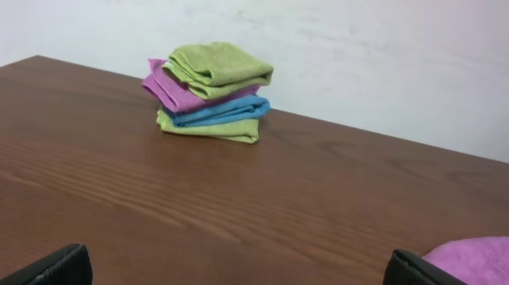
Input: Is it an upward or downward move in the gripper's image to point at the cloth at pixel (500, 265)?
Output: Head down to aim at the cloth at pixel (500, 265).
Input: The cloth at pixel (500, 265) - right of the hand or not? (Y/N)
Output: Y
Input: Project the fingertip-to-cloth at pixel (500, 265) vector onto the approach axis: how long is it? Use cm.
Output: Something like 18.2 cm.
